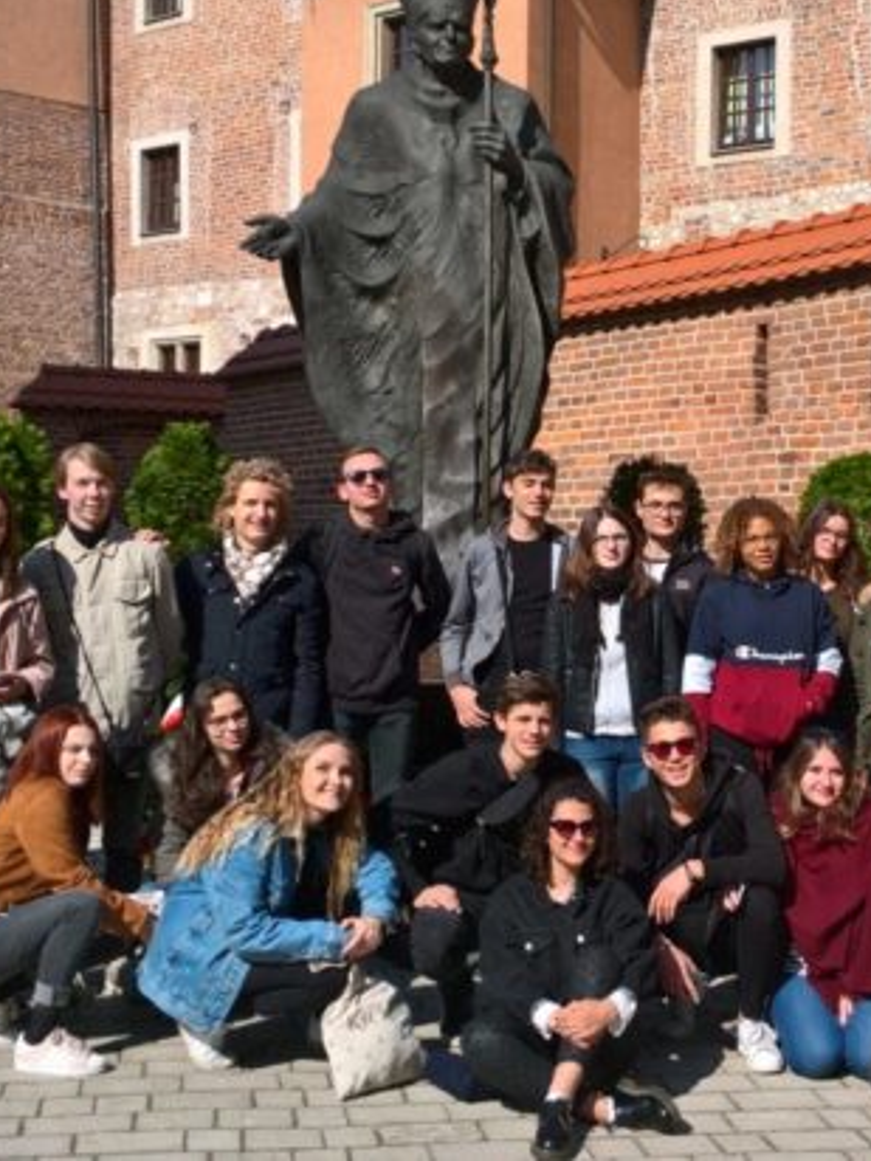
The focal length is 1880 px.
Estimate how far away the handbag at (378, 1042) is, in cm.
487.1
